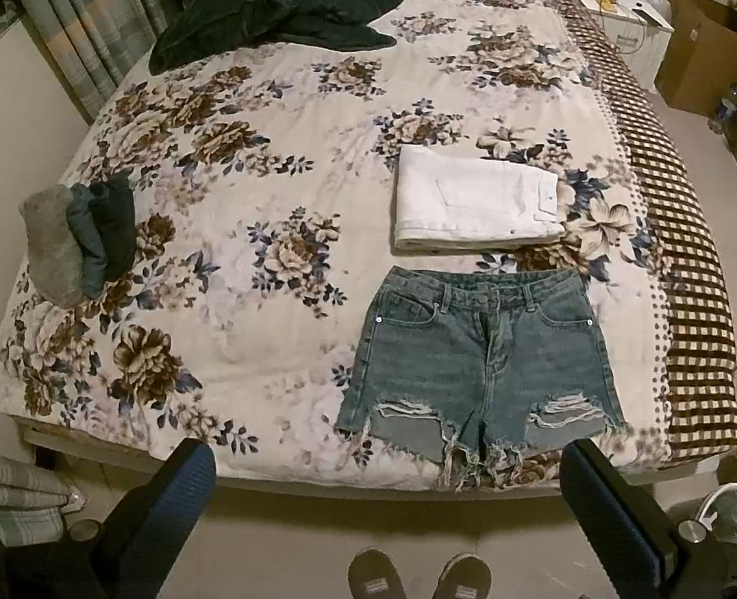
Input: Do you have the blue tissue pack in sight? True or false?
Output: false
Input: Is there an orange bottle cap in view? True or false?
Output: false
Input: Locate a bed with one point.
Output: x=217, y=237
Input: How much more distant from the viewpoint is point x=247, y=164 than the folded white garment located at x=473, y=199? Tell me briefly.
Output: Something like 20.1 cm.
Input: What's the camera depth reading for point x=133, y=141? Tell me briefly.
Output: Around 127.8 cm.
